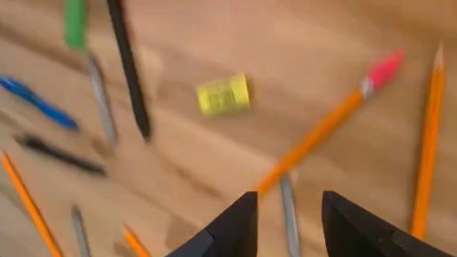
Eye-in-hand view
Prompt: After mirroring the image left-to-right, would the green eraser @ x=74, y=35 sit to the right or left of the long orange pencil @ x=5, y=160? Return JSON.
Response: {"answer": "left"}

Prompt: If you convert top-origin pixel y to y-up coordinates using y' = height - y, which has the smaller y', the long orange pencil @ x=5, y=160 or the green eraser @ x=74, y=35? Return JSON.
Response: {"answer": "the long orange pencil"}

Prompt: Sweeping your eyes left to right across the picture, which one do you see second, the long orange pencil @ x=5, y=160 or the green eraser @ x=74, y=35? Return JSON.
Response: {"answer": "the green eraser"}

